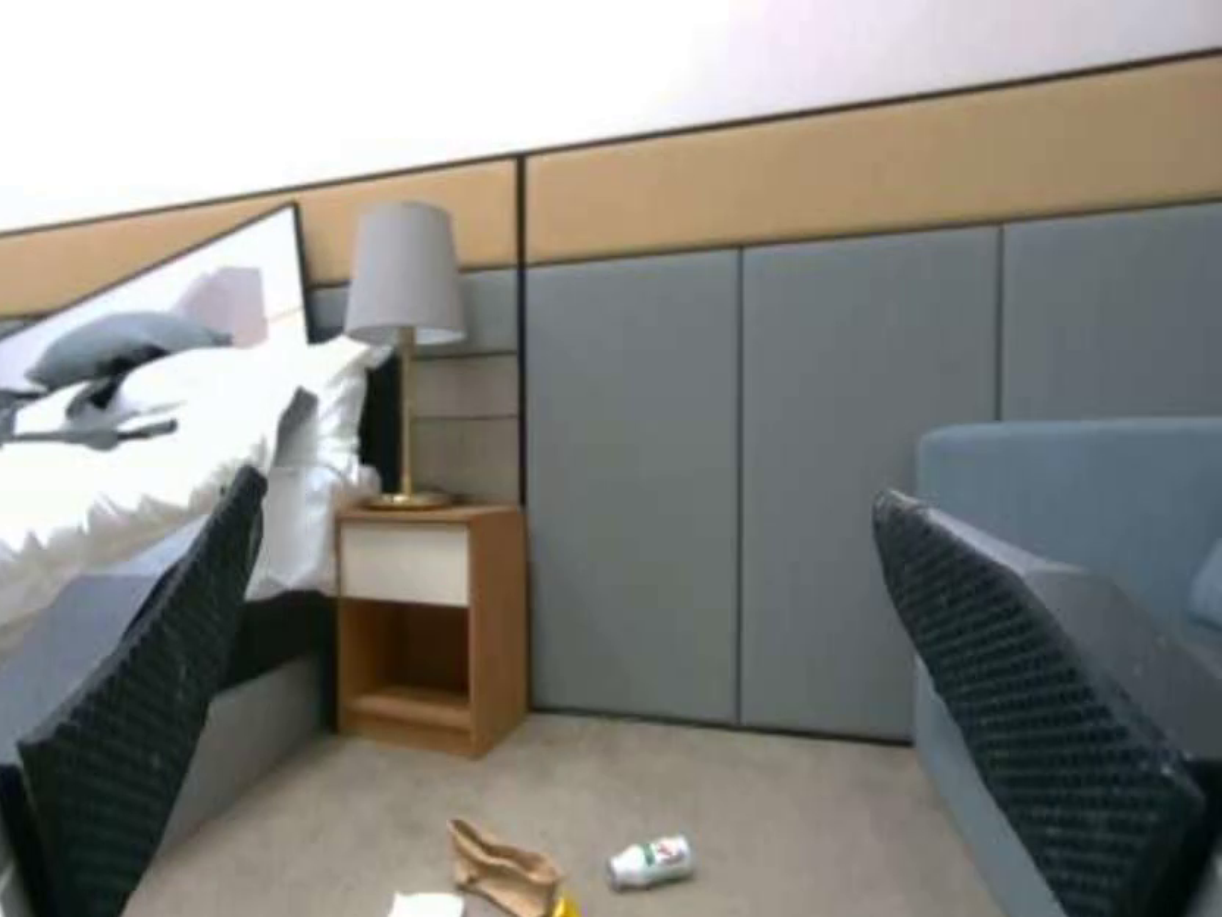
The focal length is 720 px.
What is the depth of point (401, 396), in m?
1.801
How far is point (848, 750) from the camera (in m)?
1.578
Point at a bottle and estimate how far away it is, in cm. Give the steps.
Pixel: (657, 861)
Edge pixels: (608, 874), (691, 853)
Size in pixels = √((691 − 608)² + (874 − 853)²) = 86 px
Physical size ≈ 13.3 cm
Distance = focal length × physical size ÷ size in pixels = 720 × 13.3 ÷ 86 = 111.3 cm
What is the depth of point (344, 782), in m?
1.445
